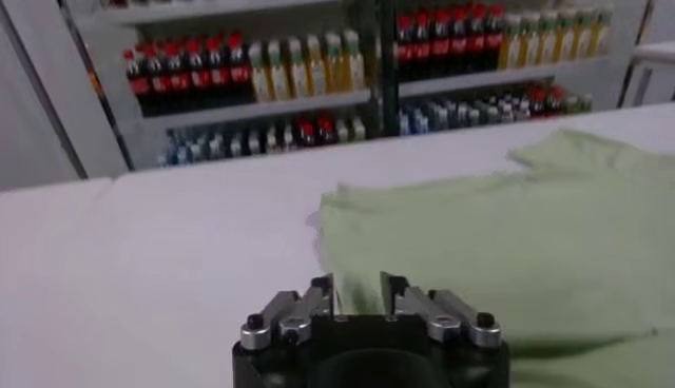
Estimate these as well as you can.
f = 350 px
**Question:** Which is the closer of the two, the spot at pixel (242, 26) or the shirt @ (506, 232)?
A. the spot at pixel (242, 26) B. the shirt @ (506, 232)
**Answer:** B. the shirt @ (506, 232)

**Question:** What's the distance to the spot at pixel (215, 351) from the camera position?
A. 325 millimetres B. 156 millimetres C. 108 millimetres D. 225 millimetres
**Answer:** A. 325 millimetres

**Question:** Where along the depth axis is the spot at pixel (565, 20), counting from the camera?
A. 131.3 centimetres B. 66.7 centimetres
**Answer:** A. 131.3 centimetres

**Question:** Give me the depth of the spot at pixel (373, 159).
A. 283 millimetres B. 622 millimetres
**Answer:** B. 622 millimetres

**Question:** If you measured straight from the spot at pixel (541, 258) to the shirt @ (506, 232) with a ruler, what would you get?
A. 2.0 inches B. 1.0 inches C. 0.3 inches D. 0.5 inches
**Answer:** A. 2.0 inches

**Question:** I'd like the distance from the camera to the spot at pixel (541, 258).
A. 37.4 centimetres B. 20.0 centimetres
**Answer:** A. 37.4 centimetres

